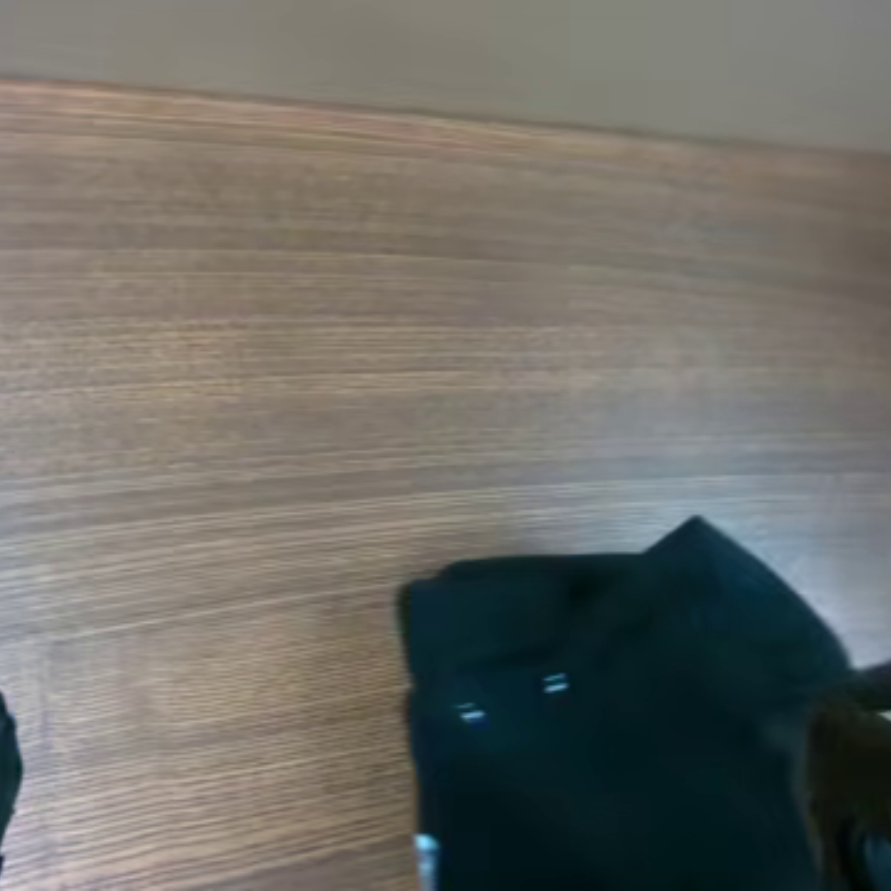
Q: In this wrist-cam shot, is the dark cloth seen at (622, 671) on the left or the right side of the fingers?
A: right
Q: Depth estimate for the dark cloth seen at (622, 671), please. (in cm)
A: 39.6 centimetres
